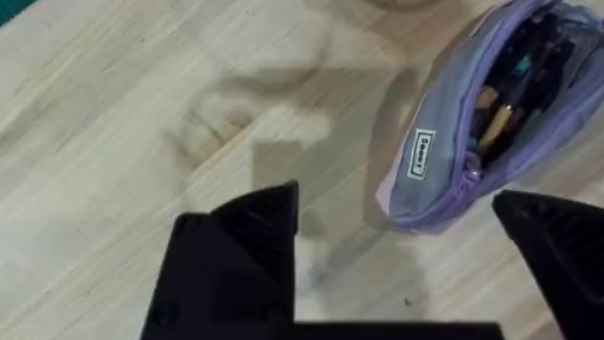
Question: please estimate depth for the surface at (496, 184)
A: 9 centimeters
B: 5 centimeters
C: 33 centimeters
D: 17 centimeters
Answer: C

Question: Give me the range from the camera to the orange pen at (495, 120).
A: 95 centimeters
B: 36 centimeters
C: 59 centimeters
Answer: B

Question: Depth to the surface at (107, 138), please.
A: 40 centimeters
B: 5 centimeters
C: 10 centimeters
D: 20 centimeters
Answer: A

